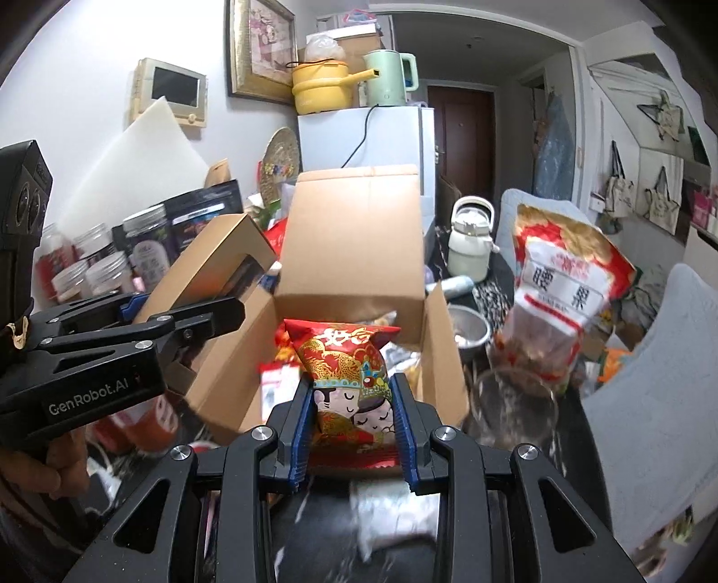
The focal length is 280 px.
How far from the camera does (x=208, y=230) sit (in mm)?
147

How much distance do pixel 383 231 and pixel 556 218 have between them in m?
0.26

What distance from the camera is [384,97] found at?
826 mm

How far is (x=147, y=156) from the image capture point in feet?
1.22

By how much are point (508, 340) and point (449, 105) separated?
3.77m

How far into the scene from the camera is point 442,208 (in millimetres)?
1084

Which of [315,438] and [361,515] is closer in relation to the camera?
[315,438]

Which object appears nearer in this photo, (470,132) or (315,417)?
(315,417)

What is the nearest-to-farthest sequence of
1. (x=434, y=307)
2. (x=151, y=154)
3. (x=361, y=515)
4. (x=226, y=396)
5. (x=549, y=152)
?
(x=361, y=515)
(x=226, y=396)
(x=434, y=307)
(x=151, y=154)
(x=549, y=152)

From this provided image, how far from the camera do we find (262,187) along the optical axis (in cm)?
60.3

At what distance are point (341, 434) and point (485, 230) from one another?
1.827 ft

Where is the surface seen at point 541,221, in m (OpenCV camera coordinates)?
(0.223, -0.088, 0.278)

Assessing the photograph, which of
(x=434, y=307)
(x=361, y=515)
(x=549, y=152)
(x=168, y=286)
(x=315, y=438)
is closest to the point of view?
(x=315, y=438)

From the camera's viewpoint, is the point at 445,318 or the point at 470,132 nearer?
the point at 445,318

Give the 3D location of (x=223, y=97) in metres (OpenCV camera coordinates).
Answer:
(-0.380, -0.561, 0.581)

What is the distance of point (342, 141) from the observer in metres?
0.92

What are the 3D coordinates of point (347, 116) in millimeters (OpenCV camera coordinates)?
(-41, -644, 870)

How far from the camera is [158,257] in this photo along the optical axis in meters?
0.27

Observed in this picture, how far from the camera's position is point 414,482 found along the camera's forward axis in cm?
5.9

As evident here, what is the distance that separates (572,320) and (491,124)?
3.78 meters

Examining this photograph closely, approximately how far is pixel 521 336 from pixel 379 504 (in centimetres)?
25.6

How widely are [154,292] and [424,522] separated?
26.0 centimetres

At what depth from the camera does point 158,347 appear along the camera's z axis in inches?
3.20
